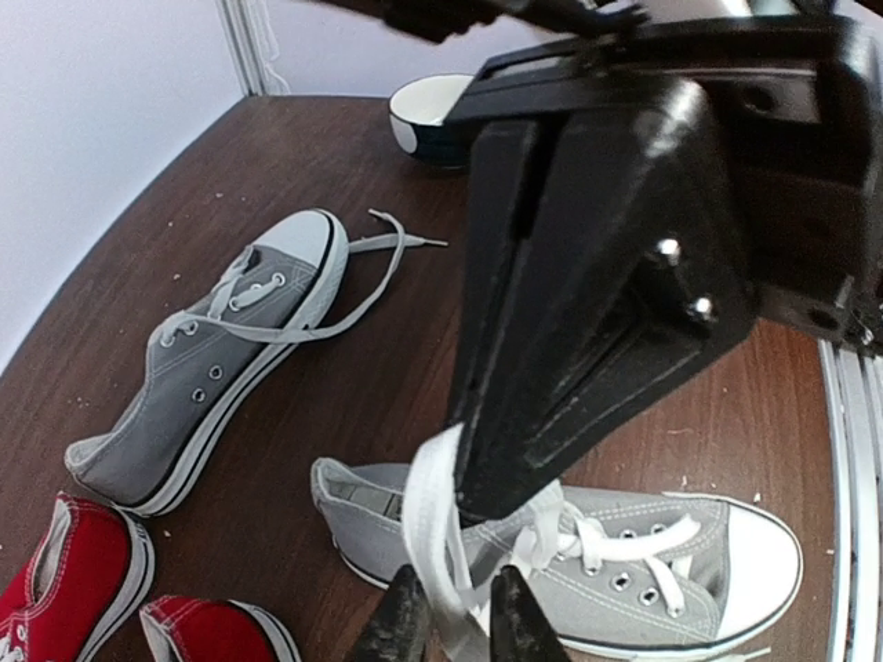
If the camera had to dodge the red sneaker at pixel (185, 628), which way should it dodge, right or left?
right
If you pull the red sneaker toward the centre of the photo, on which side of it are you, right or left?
right
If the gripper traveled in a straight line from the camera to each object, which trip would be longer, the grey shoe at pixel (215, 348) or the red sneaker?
the grey shoe
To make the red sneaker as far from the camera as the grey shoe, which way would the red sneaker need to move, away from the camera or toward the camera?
away from the camera
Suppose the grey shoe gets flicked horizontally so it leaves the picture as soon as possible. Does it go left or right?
left
